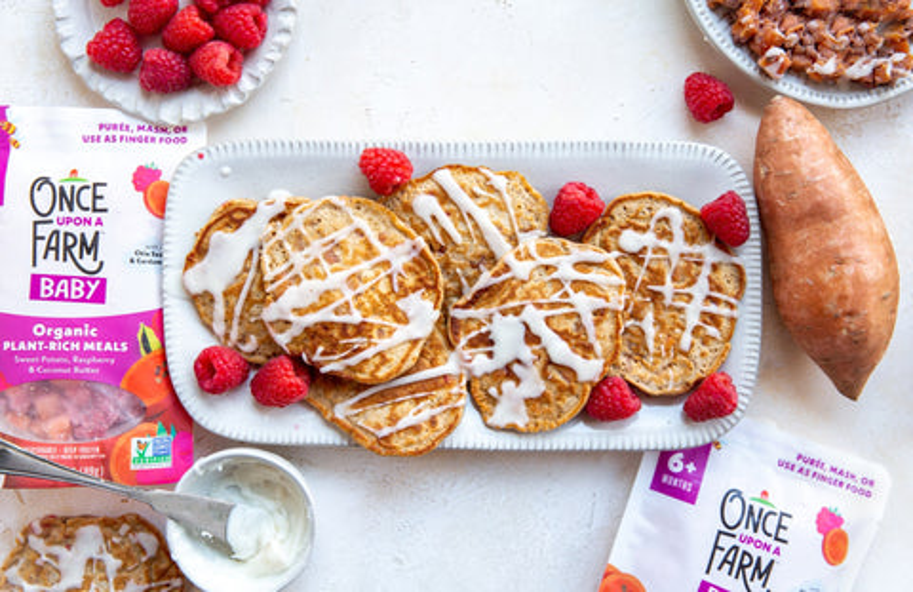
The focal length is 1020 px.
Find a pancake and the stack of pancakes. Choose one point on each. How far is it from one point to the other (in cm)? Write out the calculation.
Pancake: at (670, 292), depth ≈ 44.3 cm
Stack of pancakes: at (463, 303), depth ≈ 43.7 cm
Difference in the image plane ≈ 9.1 cm
Depth difference = 44.3 - 43.7 = 0.6 cm
Total distance = sqrt(difference in the image plane^2 + depth difference^2) = sqrt(9.1^2 + 0.6^2) = 9.1 cm
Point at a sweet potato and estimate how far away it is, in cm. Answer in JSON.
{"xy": [822, 246], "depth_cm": 42.9}
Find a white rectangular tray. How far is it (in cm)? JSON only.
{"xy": [524, 158], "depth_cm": 44.3}
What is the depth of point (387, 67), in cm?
46.5
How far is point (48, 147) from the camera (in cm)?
45.5
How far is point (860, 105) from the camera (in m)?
0.46
